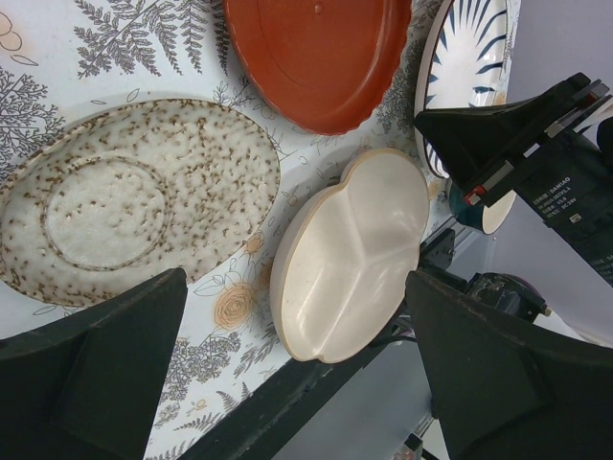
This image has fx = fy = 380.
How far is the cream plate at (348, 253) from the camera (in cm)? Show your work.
Real size ≈ 19.9 cm
Edge pixels: (302, 360), (394, 150)
Size in pixels = √((394 - 302)² + (360 - 150)²) = 229 px
Distance = focal length × real size / size in pixels = 380 × 19.9 / 229 = 33.0 cm
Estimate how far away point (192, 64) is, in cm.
21.5
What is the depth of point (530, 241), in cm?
67.1
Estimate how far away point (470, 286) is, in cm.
45.8
